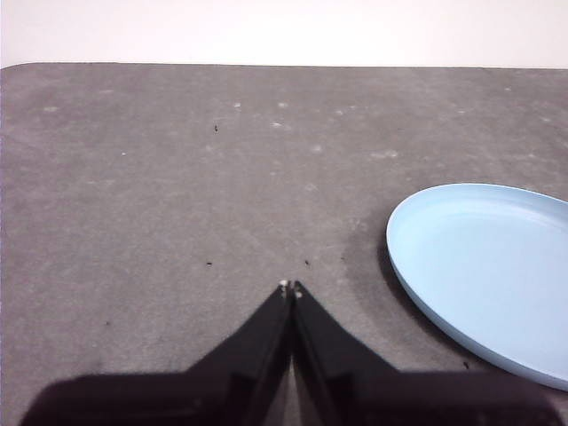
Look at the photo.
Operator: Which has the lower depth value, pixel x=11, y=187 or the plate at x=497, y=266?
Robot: The plate at x=497, y=266
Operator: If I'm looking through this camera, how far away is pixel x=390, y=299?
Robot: 28 cm
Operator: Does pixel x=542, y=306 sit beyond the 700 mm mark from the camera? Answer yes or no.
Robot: No
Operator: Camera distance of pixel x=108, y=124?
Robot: 48 cm
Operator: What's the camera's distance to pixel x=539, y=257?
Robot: 32 cm
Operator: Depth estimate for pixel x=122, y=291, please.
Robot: 27 cm
